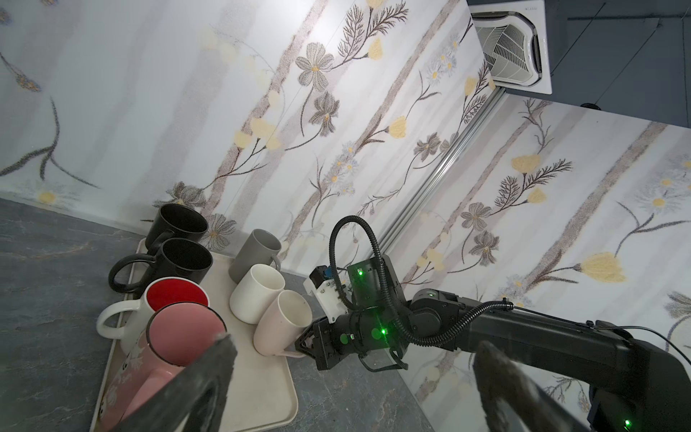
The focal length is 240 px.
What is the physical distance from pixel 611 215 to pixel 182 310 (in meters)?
0.940

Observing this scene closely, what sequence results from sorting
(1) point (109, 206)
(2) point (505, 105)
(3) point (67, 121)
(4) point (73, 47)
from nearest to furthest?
(4) point (73, 47)
(3) point (67, 121)
(1) point (109, 206)
(2) point (505, 105)

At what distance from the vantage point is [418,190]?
0.991 metres

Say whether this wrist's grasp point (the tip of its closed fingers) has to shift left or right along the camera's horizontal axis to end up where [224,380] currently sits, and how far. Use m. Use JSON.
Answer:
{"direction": "left", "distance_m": 0.047}

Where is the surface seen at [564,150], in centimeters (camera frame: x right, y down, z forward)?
(64.1, -17.9, 73.3)

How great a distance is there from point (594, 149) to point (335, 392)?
912 millimetres

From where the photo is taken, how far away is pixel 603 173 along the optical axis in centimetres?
65.7

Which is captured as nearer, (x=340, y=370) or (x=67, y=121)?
(x=67, y=121)

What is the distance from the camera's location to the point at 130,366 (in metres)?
0.254

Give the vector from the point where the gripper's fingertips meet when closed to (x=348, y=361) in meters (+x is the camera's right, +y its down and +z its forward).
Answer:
(-0.011, 0.307, 0.527)

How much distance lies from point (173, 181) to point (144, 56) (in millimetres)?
229

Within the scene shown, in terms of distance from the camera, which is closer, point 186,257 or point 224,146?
point 186,257

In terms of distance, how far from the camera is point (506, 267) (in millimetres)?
726

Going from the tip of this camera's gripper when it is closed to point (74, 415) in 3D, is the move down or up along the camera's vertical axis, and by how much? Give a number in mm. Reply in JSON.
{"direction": "down", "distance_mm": 153}

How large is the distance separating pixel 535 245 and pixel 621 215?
0.192 metres

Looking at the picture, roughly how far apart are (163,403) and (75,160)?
621 mm

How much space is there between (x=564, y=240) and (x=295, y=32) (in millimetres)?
845

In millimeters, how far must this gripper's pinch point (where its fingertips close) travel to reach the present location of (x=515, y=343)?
295

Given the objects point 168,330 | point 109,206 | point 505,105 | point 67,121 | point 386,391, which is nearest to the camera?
point 168,330

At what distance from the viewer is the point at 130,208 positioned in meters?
0.523

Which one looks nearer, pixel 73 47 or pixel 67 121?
pixel 73 47

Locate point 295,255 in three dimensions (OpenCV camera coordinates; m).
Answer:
(-0.199, 0.134, 0.826)

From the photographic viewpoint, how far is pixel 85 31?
38.6cm

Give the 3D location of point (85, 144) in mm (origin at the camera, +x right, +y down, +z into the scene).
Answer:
(-496, -120, 445)

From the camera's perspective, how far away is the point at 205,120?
20.63 inches

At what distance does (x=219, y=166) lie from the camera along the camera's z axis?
58.1 centimetres

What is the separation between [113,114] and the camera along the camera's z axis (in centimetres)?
44.6
